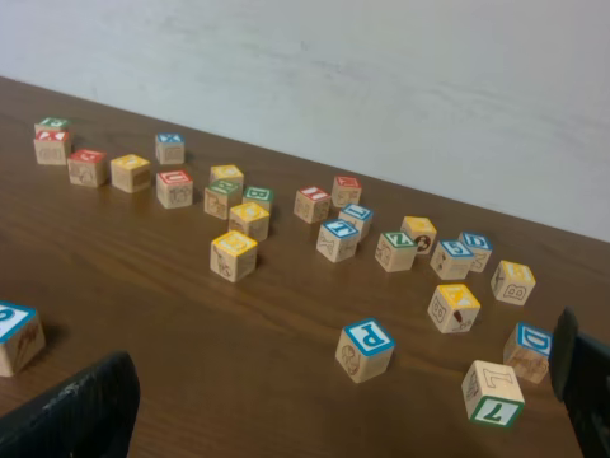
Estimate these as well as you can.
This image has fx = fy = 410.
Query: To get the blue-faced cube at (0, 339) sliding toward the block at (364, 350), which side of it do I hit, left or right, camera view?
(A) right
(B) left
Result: B
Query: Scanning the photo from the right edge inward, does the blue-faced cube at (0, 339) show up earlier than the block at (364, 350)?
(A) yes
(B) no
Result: B
